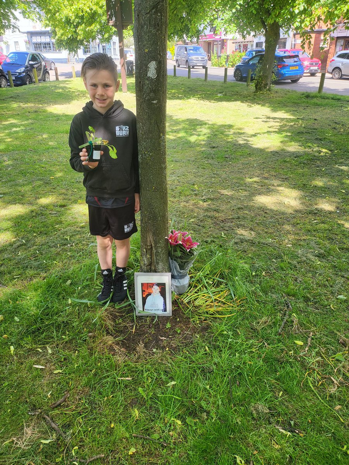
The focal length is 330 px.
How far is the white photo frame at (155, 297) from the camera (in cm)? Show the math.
Opposite edges: (152, 272), (152, 315)
Real span ~ 33.6 cm
Span in the image = 315 - 272 = 43 px
Depth = focal length * real span / span in the image = 330 * 33.6 / 43 = 257.9 cm
